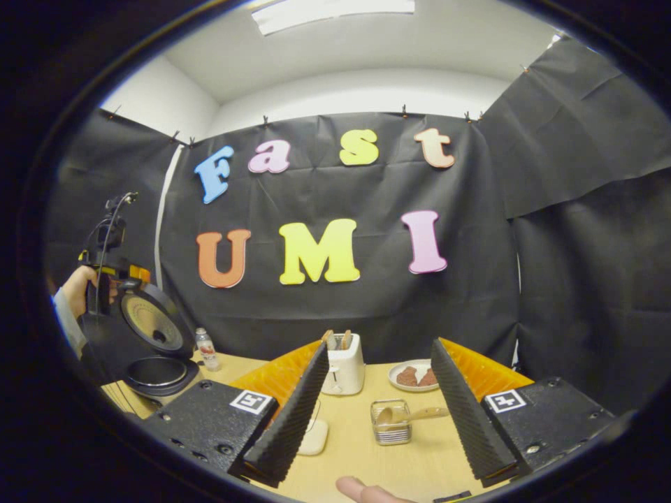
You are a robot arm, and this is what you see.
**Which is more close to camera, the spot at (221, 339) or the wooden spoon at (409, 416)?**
the wooden spoon at (409, 416)

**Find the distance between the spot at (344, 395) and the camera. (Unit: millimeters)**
519 mm

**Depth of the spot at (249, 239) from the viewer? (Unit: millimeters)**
988 mm

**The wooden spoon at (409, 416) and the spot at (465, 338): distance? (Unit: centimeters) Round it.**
68 cm

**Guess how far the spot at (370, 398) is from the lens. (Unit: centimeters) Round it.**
49 cm

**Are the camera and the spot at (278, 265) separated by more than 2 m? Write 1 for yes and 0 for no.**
0

